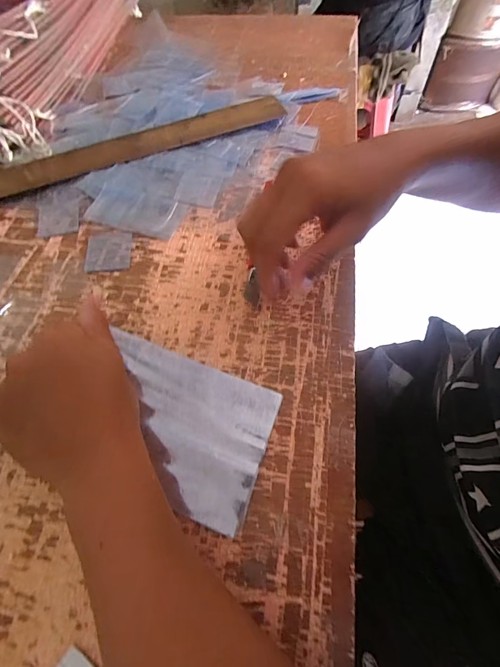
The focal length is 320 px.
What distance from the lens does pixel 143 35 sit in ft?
1.930

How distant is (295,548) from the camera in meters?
0.217

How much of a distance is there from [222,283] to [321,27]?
1.867ft

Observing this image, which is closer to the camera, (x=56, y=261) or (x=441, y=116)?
(x=56, y=261)

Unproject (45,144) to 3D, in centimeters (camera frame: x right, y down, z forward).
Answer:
(-26.4, -24.4, 41.4)

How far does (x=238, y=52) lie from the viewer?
1.713 ft

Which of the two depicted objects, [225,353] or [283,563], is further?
[225,353]

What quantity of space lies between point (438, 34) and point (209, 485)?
2311mm

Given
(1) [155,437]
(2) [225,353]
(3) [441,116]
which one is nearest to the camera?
(1) [155,437]

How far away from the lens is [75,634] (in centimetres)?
19.6

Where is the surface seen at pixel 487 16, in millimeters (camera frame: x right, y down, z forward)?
(1152, -1533, 1552)

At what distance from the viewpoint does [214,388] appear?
0.263m

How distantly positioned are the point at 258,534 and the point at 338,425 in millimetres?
98

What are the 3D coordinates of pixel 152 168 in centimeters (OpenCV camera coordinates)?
(-11.8, -20.1, 39.0)

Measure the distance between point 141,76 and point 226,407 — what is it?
0.546 metres

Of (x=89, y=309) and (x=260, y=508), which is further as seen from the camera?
(x=89, y=309)

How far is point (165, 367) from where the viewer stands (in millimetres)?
270

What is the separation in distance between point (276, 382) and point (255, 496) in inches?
3.45

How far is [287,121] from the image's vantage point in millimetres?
432

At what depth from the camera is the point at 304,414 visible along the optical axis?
258 mm

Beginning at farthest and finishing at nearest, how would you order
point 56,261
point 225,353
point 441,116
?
point 441,116 > point 56,261 > point 225,353

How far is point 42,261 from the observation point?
1.108ft

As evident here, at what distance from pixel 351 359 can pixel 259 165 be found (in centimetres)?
27.1
